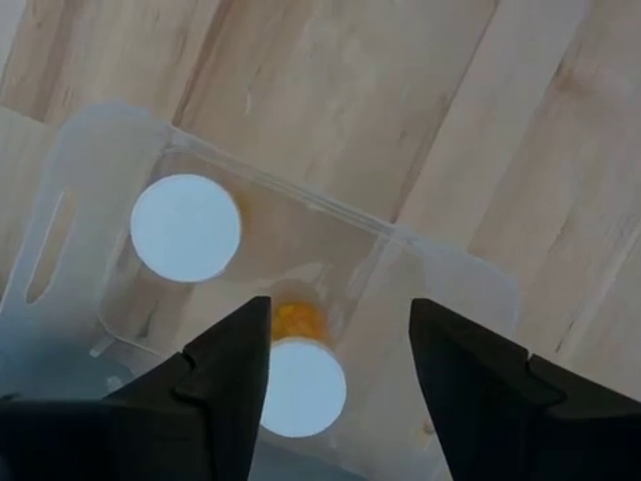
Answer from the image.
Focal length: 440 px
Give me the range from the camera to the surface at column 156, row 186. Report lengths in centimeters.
The surface at column 156, row 186 sits about 17.4 cm away.
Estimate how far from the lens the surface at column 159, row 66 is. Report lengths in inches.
It's roughly 9.2 in from the lens.
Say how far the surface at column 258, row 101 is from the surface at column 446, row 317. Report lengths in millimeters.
I'd say 185 mm.
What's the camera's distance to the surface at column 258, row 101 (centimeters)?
Its depth is about 24.0 cm.
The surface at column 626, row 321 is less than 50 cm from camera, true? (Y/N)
Y
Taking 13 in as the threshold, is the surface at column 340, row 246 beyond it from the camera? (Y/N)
N
